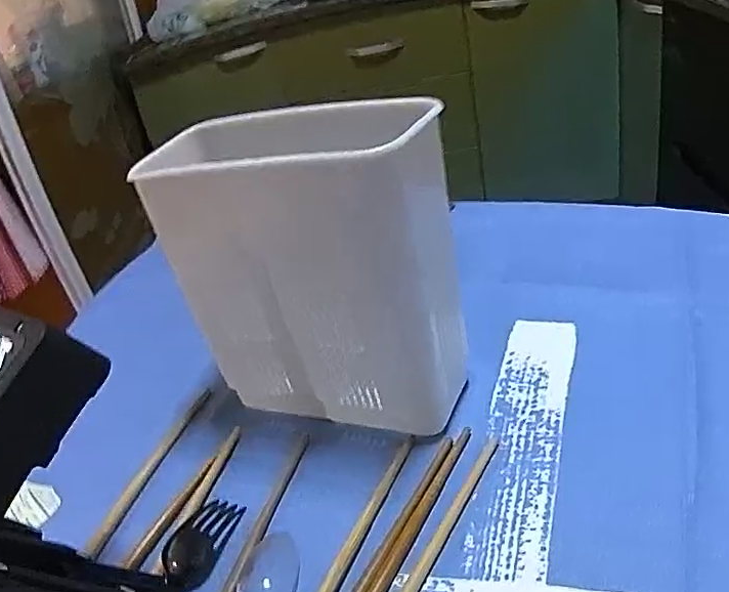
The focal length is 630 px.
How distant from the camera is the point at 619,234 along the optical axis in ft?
1.456

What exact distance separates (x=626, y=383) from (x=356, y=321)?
151 millimetres

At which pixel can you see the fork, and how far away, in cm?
(199, 545), 28.3 cm

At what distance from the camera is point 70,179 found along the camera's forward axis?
1.290m

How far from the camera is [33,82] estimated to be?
1178 millimetres

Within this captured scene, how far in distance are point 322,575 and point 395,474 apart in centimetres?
6.4

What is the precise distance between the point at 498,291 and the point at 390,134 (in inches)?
6.54

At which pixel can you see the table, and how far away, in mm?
(700, 437), 275 mm

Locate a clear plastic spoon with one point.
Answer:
(270,586)

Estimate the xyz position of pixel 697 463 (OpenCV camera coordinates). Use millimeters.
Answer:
(158, 76, 263)

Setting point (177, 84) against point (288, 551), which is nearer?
point (288, 551)

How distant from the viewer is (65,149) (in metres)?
1.285

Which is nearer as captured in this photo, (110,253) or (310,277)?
(310,277)

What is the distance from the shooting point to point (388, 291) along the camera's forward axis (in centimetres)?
26.5

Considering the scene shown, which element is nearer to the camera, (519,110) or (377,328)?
(377,328)

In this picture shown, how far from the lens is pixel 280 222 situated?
0.869ft

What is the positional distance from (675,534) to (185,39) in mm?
1670

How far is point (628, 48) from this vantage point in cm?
145.7

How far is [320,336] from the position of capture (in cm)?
30.0

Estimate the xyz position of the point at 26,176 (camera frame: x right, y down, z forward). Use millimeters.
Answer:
(-665, -266, 1100)

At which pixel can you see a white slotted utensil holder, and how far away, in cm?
[316, 263], 27.1 cm
